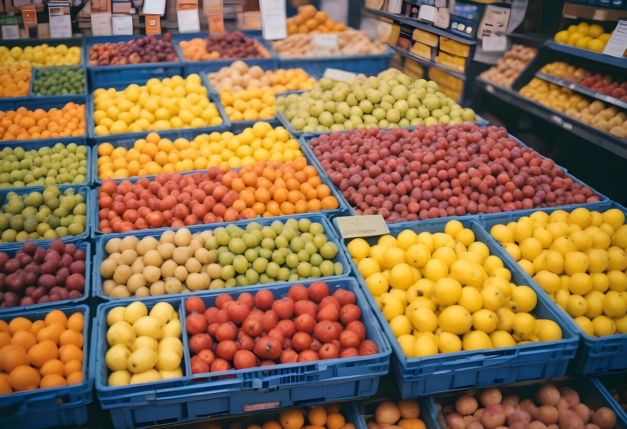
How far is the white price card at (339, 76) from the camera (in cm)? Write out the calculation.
Endpoints: (324, 72), (354, 78)
Real span ≈ 26.0 cm
Apparent span = √((354 - 324)² + (78 - 72)²) = 31 px
Focal length ≈ 450 px
Distance = focal length × real span / apparent span = 450 × 26.0 / 31 = 377.4 cm
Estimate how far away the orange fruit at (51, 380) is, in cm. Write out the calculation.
Endpoints: (39, 384), (66, 381)
Real span ≈ 9.3 cm
Apparent span = √((66 - 39)² + (384 - 381)²) = 27 px
Distance = focal length × real span / apparent span = 450 × 9.3 / 27 = 155.0 cm
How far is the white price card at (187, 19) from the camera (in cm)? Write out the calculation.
Endpoints: (188, 9), (188, 33)
Real span ≈ 21.1 cm
Apparent span = 33 - 9 = 24 px
Distance = focal length × real span / apparent span = 450 × 21.1 / 24 = 395.6 cm
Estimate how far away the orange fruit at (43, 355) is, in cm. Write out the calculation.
Endpoints: (29, 360), (56, 346)
Real span ≈ 11.2 cm
Apparent span = √((56 - 29)² + (360 - 346)²) = 30 px
Distance = focal length × real span / apparent span = 450 × 11.2 / 30 = 168.0 cm
